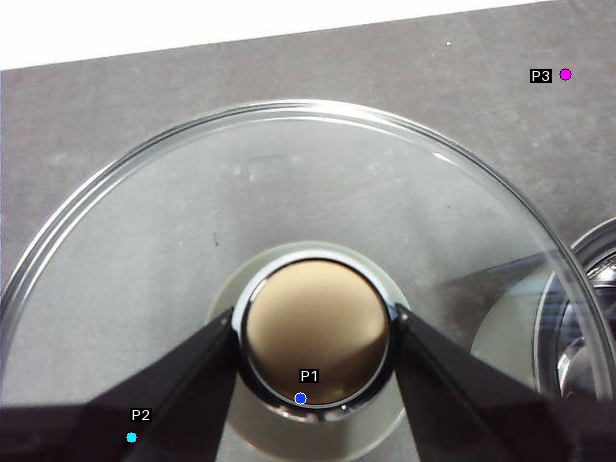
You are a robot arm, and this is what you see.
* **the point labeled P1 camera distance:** 0.104 meters
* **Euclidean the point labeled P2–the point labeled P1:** 0.046 meters
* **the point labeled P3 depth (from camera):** 0.534 meters
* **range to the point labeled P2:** 0.066 meters
